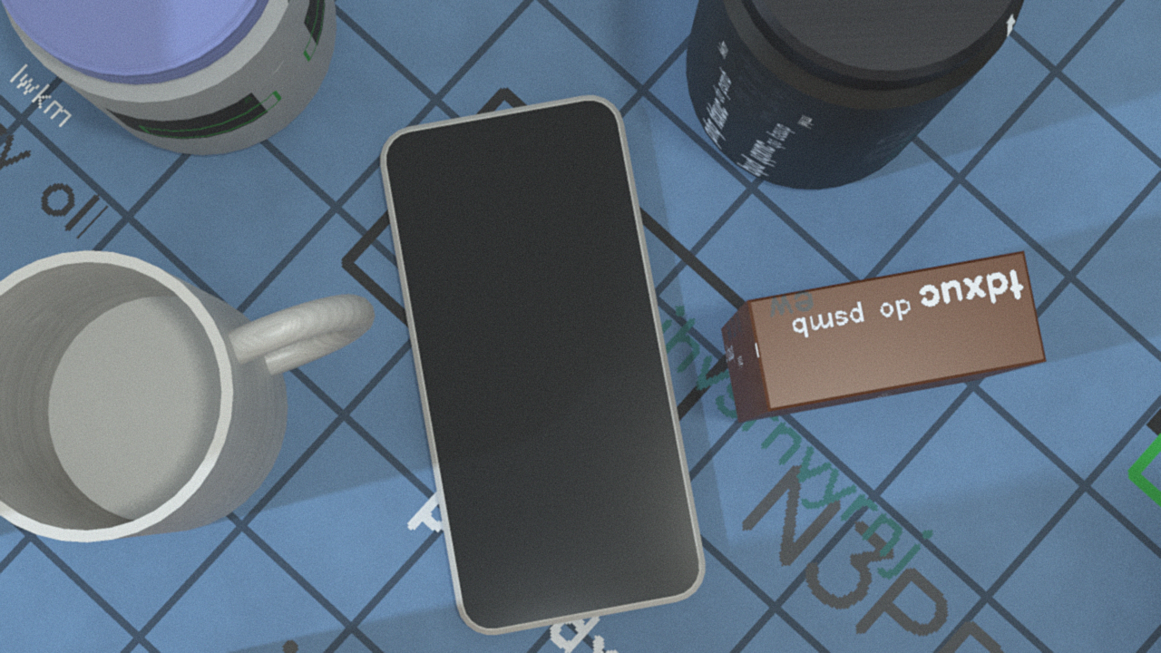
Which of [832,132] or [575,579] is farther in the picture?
[575,579]

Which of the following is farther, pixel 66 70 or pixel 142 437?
pixel 142 437

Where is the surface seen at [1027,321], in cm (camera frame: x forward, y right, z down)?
(48.3, 11.7, -0.1)

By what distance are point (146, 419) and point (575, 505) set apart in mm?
135

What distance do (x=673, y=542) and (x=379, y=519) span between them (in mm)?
91

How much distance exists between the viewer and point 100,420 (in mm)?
567

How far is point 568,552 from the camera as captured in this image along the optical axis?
55.9 centimetres

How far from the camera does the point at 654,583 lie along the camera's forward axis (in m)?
0.559

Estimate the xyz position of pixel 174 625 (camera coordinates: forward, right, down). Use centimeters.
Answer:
(56.6, -12.4, 9.2)

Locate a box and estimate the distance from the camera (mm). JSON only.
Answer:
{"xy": [882, 336], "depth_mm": 482}

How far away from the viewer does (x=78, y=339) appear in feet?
1.867

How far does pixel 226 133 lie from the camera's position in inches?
21.54

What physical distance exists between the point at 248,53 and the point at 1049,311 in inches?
10.14

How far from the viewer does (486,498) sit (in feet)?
1.840

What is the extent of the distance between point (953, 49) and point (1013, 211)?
0.516ft

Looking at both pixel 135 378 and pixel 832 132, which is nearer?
pixel 832 132

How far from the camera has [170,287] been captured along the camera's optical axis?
48.3cm

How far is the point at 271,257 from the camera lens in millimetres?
575
